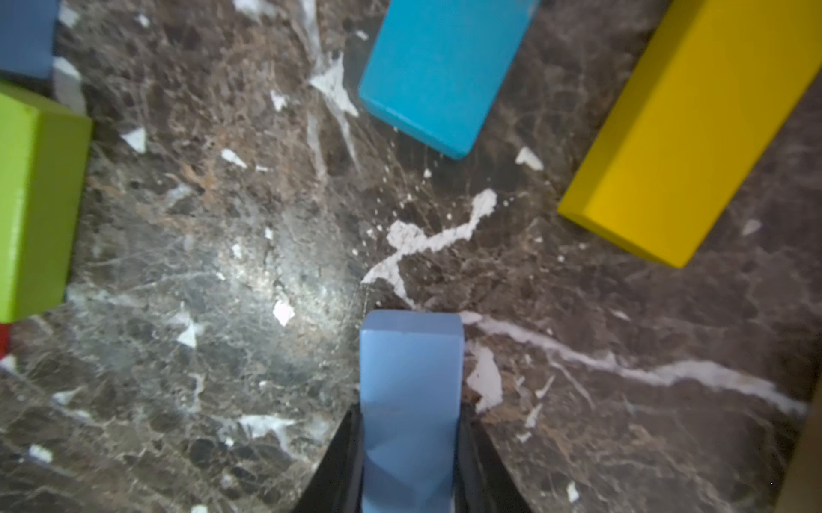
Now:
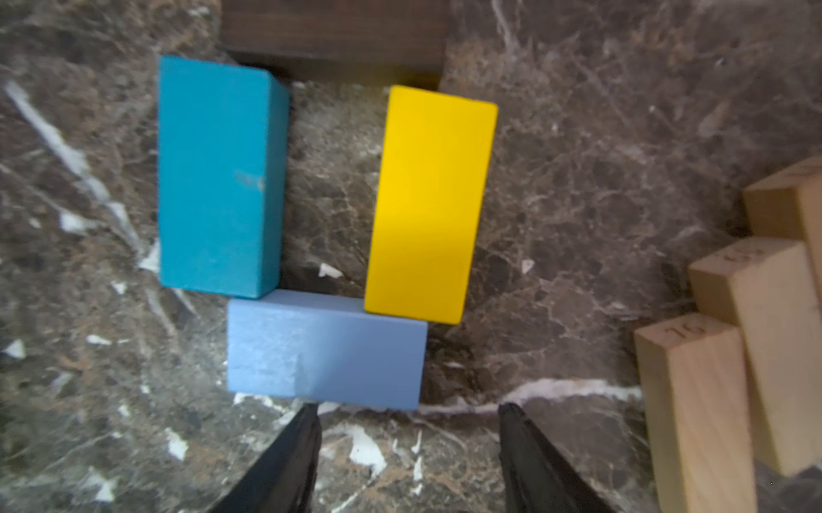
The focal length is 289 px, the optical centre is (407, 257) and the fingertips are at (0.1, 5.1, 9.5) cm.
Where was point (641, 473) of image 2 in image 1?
[764, 494]
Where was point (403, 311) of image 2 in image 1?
[624, 230]
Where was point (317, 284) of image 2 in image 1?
[506, 172]
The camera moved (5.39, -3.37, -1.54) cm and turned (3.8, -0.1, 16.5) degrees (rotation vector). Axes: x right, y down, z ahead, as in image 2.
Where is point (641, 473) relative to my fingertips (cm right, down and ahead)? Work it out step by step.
In image 1: (764, 494)
Lens distortion: small
Corrected for the turn = (764, 494) rotated by (-3.8, 0.1, -16.5) degrees = (840, 408)
Parallax in x = 840 − 641 = 199 px
Pixels from centre = 840 − 407 = 433 px
Depth = (focal length × move right − pixels from centre × move ahead) ÷ parallax = (289 × 5.39 − 433 × (-1.54)) ÷ 199 = (1557.71 − (-666.82)) ÷ 199 = 2224.53 ÷ 199 = 11.2 cm
Right of the camera ≈ 9.1 cm
Down from the camera ≈ 7.9 cm
From the fingertips = (right, down, depth) − fingertips = (9.1, 7.9, 11.2) − (0.1, 5.1, 9.5) = (9.0, 2.8, 1.7) cm
If I closed now, would that point be between the fingertips? no
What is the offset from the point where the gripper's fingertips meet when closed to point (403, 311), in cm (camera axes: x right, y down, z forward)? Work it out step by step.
In image 1: (624, 230)
Lens distortion: small
Corrected for the turn = (624, 230) rotated by (-3.8, 0.1, -16.5) degrees = (609, 189)
Parallax in x = 609 − 403 = 206 px
Pixels from centre = 609 − 407 = 202 px
Depth = (focal length × move right − pixels from centre × move ahead) ÷ parallax = (289 × 5.39 − 202 × (-1.54)) ÷ 206 = (1557.71 − (-311.08)) ÷ 206 = 1868.79 ÷ 206 = 9.1 cm
Right of the camera = (x − centre x) × depth ÷ focal length = (403 − 407) × 9.1 ÷ 289 = -0.1 cm
Down from the camera = (y − centre y) × depth ÷ focal length = (311 − 257) × 9.1 ÷ 289 = 1.7 cm
From the fingertips = (right, down, depth) − fingertips = (-0.1, 1.7, 9.1) − (0.1, 5.1, 9.5) = (-0.2, -3.4, -0.4) cm
If I closed now, would that point be between the fingertips? no
